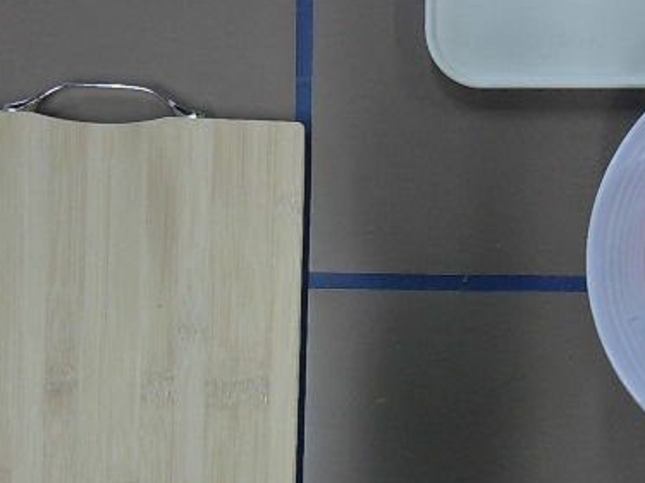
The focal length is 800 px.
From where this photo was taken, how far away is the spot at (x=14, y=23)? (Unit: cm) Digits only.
48.9
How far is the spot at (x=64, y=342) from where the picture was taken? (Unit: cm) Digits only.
48.0
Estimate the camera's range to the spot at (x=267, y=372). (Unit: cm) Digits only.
47.8
